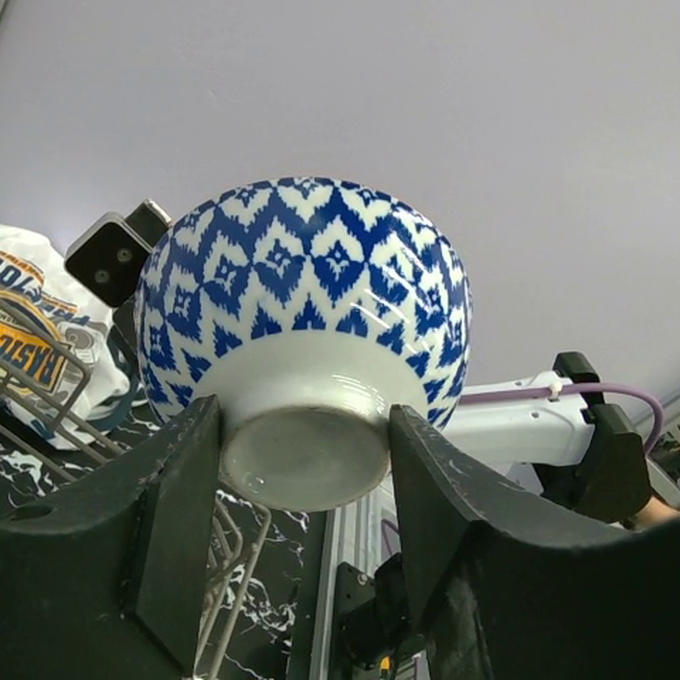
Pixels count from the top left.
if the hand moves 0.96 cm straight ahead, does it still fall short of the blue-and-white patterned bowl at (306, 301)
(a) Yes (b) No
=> a
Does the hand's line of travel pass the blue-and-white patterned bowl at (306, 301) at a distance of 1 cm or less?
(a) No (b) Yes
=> a
